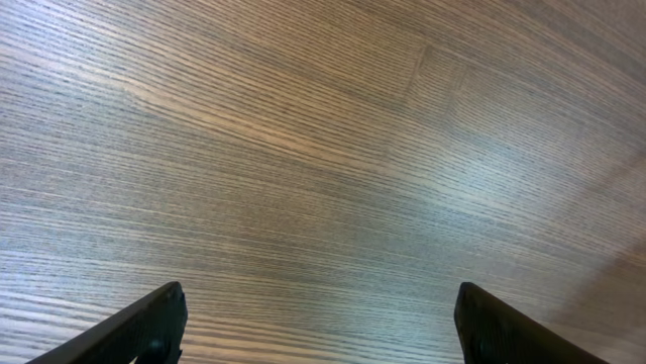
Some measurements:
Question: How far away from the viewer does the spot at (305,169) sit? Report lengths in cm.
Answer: 21.6 centimeters

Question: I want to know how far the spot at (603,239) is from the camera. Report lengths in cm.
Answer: 31.6 centimeters

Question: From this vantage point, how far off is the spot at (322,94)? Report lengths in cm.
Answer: 20.9 centimeters

